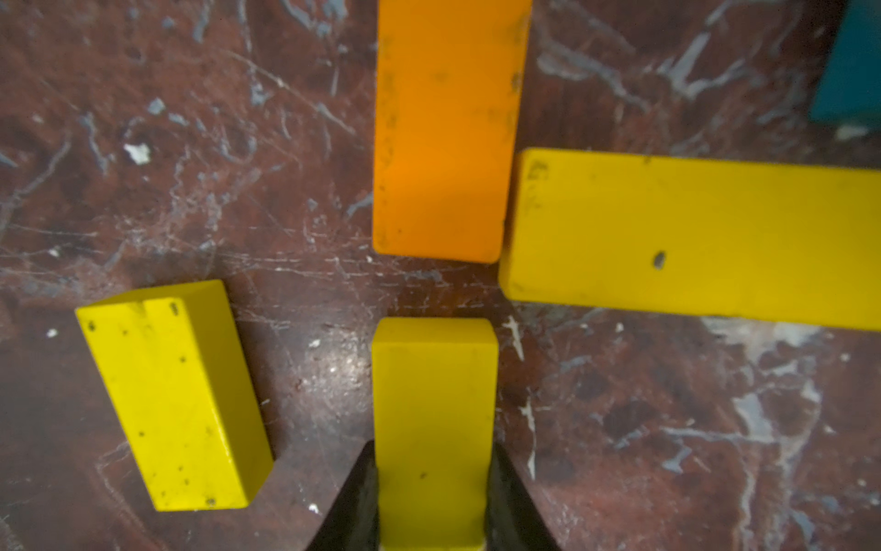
To aim the arm at the yellow bar at [436, 358], jog it one millimetre right and thirty-nine millimetres up.
To line the gripper up with the yellow block at [160, 334], it needs to move sixty-seven millimetres left.
In the eye-in-hand camera, the up/down gap between the gripper's aim and the yellow block at [160, 334] is forty-two millimetres up.
